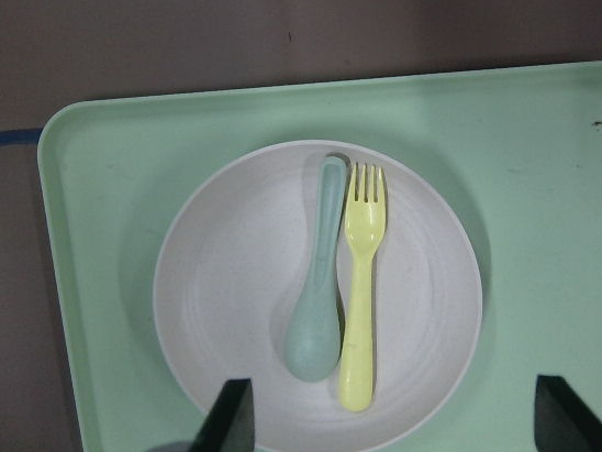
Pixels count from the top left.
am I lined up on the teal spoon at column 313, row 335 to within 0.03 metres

No.

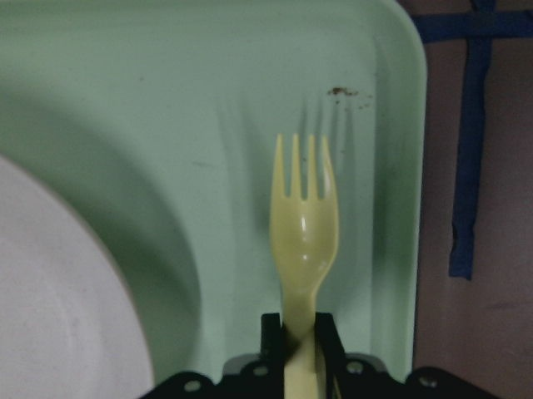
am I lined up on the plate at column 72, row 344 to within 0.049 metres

No.

